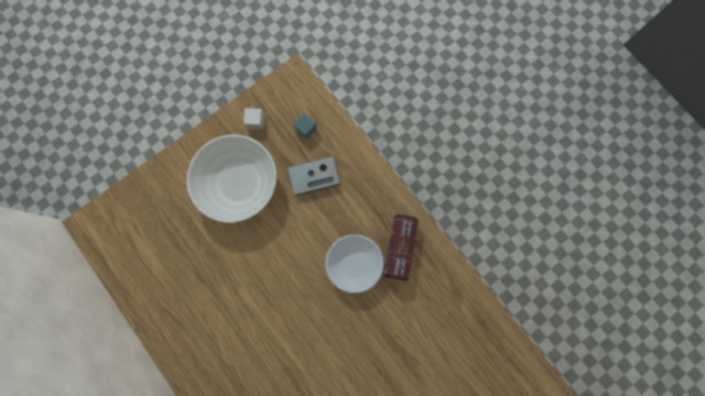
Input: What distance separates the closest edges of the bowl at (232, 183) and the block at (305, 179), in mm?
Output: 36
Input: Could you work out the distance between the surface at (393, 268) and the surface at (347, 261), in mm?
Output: 109
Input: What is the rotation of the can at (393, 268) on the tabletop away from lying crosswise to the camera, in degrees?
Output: 79
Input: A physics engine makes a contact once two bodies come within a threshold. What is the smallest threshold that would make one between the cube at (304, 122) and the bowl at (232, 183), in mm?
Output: 87
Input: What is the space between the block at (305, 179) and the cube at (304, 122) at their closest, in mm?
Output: 59
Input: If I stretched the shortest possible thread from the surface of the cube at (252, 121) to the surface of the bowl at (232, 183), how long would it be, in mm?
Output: 41
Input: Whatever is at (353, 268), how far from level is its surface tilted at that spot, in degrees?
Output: 0
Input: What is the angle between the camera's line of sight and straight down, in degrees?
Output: 10
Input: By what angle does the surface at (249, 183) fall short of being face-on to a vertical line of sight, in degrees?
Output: 0
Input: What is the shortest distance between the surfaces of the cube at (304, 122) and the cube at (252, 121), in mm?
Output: 74
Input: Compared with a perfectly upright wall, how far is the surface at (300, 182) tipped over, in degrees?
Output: 90
